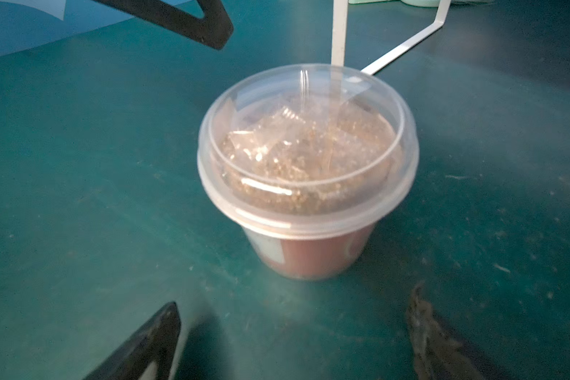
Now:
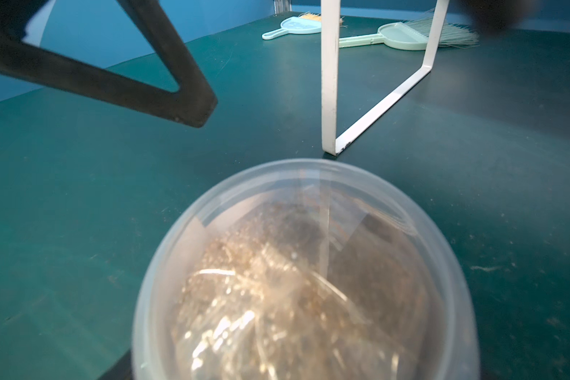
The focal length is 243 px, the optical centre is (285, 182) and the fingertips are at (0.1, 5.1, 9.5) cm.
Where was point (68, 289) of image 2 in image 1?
[123, 181]
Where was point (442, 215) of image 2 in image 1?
[428, 140]
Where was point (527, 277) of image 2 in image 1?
[489, 184]
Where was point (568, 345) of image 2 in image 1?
[508, 224]
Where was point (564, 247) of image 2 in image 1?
[526, 165]
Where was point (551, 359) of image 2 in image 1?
[493, 231]
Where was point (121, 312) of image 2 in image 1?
[166, 195]
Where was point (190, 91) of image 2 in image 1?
[213, 19]
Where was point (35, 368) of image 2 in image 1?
[107, 225]
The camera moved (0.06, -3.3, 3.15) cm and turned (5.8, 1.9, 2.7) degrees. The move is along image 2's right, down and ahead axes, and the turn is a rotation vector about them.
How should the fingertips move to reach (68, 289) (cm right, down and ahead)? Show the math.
Same point in image 1: (123, 181)
Lens distortion: small, but non-square pixels can throw off triangulation
Estimated depth ≈ 13.4 cm
Right of the camera ≈ -12.0 cm
Down from the camera ≈ 5.5 cm
From the fingertips = (right, down, depth) − fingertips = (-12.0, 5.5, 13.4) − (0.1, 5.1, 9.5) = (-12.1, 0.4, 3.9) cm
Between the fingers? no
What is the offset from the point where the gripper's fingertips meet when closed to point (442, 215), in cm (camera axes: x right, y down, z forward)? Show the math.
Same point in image 1: (428, 140)
Lens distortion: small, but non-square pixels can throw off triangulation
Estimated depth ≈ 14.9 cm
Right of the camera = (x − centre x) × depth ÷ focal length = (442 − 285) × 14.9 ÷ 243 = 9.6 cm
Down from the camera = (y − centre y) × depth ÷ focal length = (215 − 182) × 14.9 ÷ 243 = 2.0 cm
From the fingertips = (right, down, depth) − fingertips = (9.6, 2.0, 14.9) − (0.1, 5.1, 9.5) = (9.5, -3.1, 5.4) cm
Between the fingers? no
